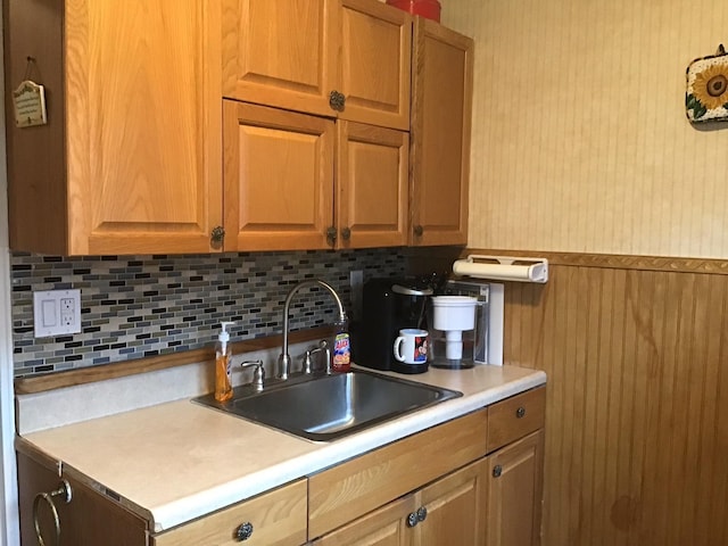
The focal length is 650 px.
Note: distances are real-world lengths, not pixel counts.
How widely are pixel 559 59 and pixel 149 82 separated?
1354 millimetres

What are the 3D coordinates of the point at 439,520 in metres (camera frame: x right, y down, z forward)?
(0.21, 0.69, 1.80)

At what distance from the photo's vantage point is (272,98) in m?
1.66

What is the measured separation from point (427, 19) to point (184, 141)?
3.44ft

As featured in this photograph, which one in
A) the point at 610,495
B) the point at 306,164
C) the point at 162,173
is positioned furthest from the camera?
the point at 610,495

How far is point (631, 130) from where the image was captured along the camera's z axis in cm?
199

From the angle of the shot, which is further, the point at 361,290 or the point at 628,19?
the point at 361,290

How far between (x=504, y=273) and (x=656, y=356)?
53 cm

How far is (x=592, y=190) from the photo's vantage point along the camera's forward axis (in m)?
2.08

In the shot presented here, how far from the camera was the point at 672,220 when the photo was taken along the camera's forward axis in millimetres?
1922

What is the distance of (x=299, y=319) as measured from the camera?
220 centimetres

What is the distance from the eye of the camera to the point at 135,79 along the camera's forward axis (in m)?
1.40

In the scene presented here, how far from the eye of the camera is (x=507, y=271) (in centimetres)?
218

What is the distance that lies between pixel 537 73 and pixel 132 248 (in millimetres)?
1471

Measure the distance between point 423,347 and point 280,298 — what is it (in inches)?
19.8

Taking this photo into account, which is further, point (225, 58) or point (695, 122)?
point (695, 122)

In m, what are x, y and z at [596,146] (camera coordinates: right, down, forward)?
(0.74, -0.41, 2.06)

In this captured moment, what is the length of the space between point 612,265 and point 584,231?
0.15 m

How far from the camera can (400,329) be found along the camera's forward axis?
220cm

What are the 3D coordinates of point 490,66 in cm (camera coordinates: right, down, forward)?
(45, -73, 230)

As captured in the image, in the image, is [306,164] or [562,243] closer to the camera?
[306,164]

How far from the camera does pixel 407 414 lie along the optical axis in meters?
1.70

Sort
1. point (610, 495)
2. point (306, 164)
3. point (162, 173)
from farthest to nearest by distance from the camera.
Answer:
point (610, 495)
point (306, 164)
point (162, 173)
